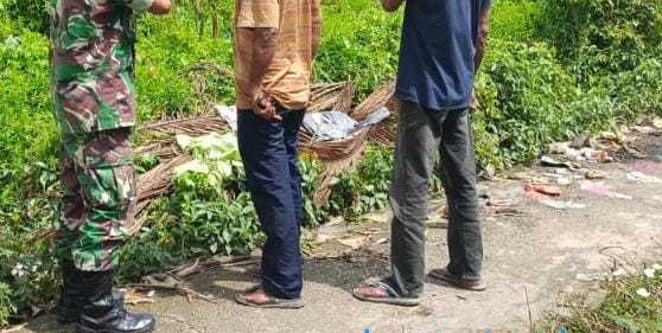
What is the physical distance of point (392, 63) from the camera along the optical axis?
7.31 m

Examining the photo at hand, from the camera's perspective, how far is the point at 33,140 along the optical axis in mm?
5707

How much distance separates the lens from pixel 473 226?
4.94 m

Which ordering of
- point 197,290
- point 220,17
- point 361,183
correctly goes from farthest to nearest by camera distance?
point 220,17 → point 361,183 → point 197,290

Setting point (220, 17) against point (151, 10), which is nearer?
point (151, 10)

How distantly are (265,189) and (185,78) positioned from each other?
2493mm

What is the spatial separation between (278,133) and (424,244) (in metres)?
0.90

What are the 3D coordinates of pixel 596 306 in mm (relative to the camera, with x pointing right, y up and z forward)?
(1178, -620, 4674)

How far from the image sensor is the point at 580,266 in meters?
5.36

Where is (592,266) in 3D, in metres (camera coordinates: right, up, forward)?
(1.34, -0.51, 5.36)

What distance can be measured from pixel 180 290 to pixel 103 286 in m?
0.66

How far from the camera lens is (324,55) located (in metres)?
7.29

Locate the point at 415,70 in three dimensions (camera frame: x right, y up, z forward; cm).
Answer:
(38, 44, 458)

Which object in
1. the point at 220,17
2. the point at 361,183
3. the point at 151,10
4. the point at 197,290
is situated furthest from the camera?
the point at 220,17

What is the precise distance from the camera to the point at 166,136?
5906 mm

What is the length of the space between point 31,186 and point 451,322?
2.37 m

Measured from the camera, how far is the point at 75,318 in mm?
4392

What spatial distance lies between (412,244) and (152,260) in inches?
50.9

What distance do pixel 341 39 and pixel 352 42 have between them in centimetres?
19

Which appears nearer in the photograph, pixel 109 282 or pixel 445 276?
pixel 109 282

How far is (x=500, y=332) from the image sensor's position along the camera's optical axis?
446cm

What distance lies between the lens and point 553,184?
22.9 ft
